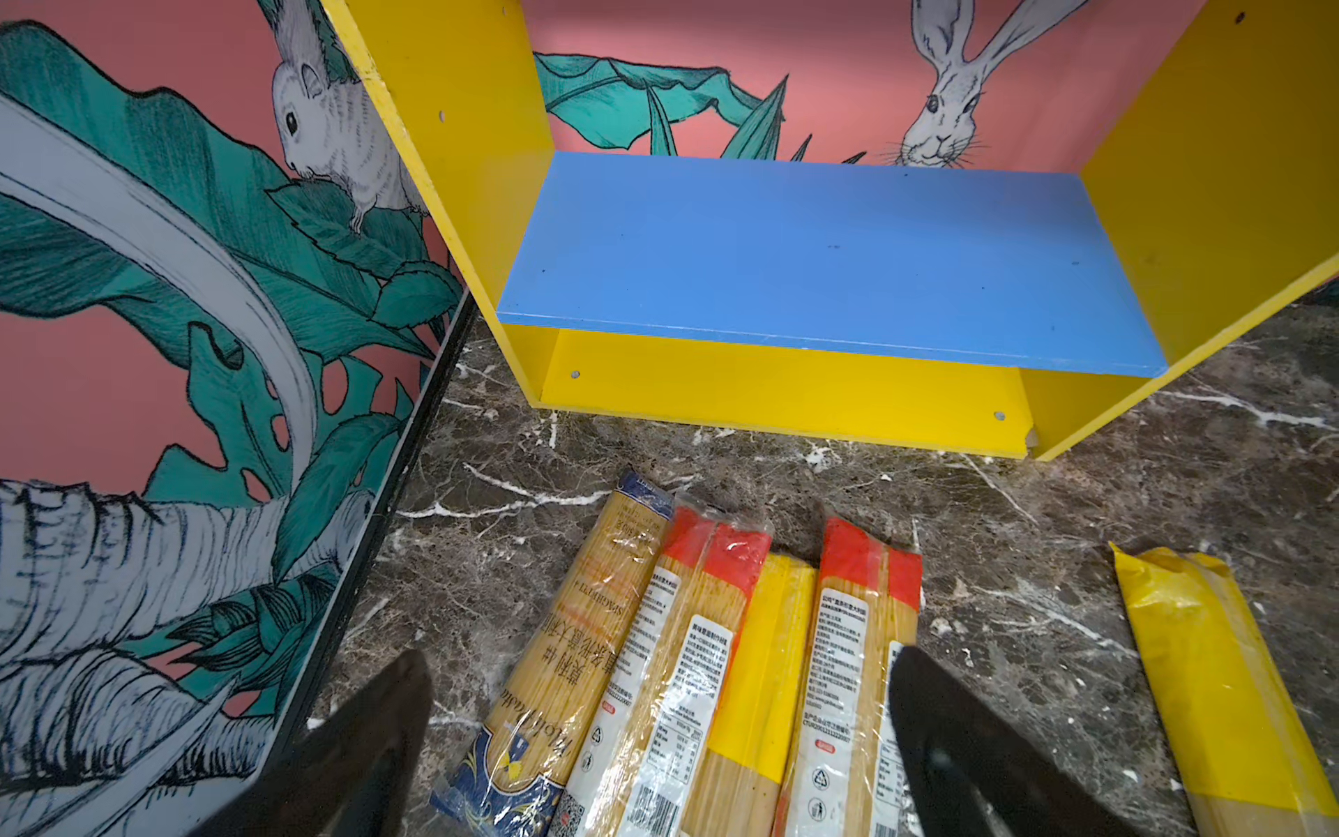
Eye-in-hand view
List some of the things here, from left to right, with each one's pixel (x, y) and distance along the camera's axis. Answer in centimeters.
- yellow noodle package: [510, 781]; 31.6 cm
- yellow noodle package: [639, 762]; 31.1 cm
- yellow noodle package: [736, 792]; 30.8 cm
- yellow noodle package: [844, 778]; 30.3 cm
- yellow and blue shelf: [1003, 314]; 35.0 cm

